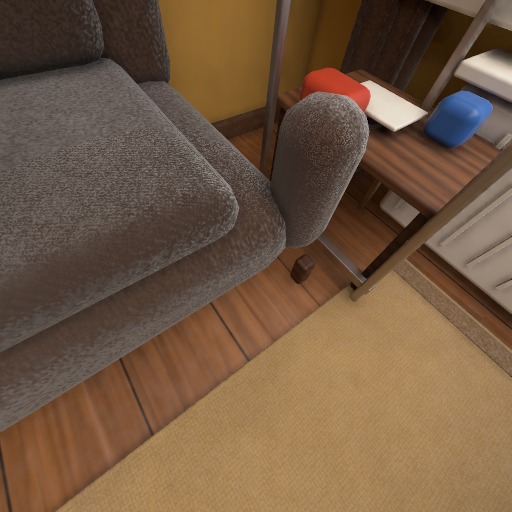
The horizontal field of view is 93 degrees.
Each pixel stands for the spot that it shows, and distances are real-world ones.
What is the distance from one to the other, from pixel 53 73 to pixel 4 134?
10.89 inches

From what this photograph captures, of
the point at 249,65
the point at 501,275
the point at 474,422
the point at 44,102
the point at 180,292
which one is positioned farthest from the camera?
the point at 249,65

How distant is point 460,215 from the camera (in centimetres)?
86.1

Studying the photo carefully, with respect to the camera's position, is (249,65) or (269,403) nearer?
(269,403)

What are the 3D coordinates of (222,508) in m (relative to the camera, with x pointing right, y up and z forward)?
(-0.083, -0.622, 0.596)

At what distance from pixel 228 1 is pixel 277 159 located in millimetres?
940

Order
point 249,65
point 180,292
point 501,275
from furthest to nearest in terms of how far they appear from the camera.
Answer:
point 249,65, point 501,275, point 180,292

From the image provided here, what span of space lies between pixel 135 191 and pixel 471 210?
1034mm

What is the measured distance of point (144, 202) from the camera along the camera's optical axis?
43.8 cm

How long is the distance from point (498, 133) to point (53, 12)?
1.190 metres

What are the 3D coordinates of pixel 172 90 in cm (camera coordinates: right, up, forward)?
(-29.4, 58.3, 85.1)

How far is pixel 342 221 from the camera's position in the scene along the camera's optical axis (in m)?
1.143

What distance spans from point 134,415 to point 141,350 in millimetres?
178

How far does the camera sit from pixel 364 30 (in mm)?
917

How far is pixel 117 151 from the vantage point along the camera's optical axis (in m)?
0.505

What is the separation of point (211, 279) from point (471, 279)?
101.0 cm

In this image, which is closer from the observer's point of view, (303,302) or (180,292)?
(180,292)

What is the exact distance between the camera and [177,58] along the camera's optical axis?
101.4cm

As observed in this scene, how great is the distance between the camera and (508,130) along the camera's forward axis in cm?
66.7

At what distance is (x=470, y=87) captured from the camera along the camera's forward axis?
0.691m

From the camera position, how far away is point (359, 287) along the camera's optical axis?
0.843 m

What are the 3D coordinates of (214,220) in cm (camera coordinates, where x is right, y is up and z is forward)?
(-8.2, 7.0, 47.6)

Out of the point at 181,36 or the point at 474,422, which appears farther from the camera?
the point at 181,36
